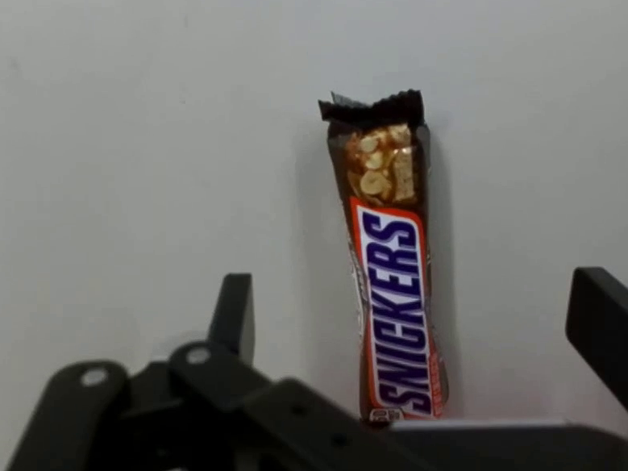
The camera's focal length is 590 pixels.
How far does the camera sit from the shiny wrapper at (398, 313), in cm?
I'd say 20.0 cm.
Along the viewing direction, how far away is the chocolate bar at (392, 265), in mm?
195 mm.
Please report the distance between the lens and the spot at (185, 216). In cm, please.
21.7 cm or so.
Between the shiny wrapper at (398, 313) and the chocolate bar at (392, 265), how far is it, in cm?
Straight line: 1.7 cm.
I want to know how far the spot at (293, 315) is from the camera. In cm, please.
I'd say 22.7 cm.
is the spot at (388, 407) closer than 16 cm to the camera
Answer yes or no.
no
